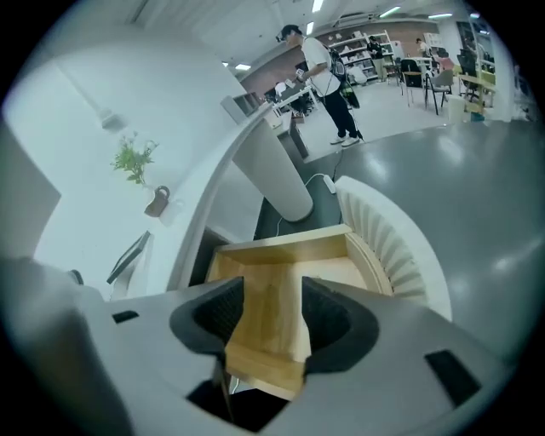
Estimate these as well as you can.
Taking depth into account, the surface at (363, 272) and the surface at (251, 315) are 9.5 inches apart.
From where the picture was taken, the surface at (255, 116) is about 17.1 inches away.
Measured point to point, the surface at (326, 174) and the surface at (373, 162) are 16.5 inches apart.
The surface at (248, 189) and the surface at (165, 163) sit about 27.5 inches from each other.
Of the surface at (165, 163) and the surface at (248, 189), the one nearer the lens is the surface at (165, 163).
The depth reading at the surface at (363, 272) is 6.5 inches.
